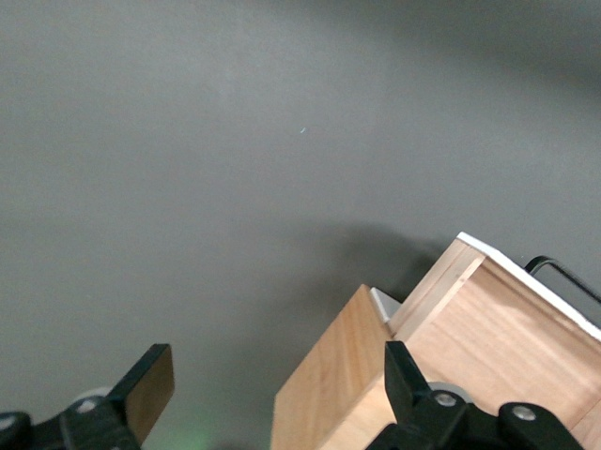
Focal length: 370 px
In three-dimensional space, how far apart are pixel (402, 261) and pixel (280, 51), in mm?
Straight line: 357 mm.
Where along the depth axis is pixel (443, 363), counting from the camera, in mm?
481 mm from the camera.
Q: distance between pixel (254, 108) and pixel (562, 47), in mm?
That's roughly 427 mm.
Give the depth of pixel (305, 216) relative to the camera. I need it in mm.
Roughly 554 mm from the viewpoint.
